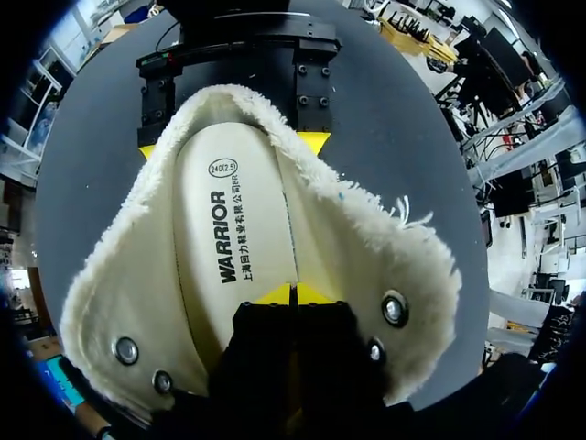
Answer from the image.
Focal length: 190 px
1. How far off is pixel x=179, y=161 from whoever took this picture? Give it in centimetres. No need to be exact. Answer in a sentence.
In camera coordinates, pixel x=179, y=161 has a depth of 9 cm.
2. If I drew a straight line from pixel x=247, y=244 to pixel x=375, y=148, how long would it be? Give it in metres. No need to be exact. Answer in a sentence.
Taking depth into account, pixel x=247, y=244 and pixel x=375, y=148 are 0.12 m apart.
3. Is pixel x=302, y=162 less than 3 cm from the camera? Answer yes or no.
No
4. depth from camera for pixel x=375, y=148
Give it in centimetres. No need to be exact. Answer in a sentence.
Along the camera's viewing axis, pixel x=375, y=148 is 14 cm out.
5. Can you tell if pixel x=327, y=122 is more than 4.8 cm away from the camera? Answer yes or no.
Yes
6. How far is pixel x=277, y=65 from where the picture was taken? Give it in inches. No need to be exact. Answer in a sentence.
The estimated depth of pixel x=277, y=65 from the camera is 6 in.
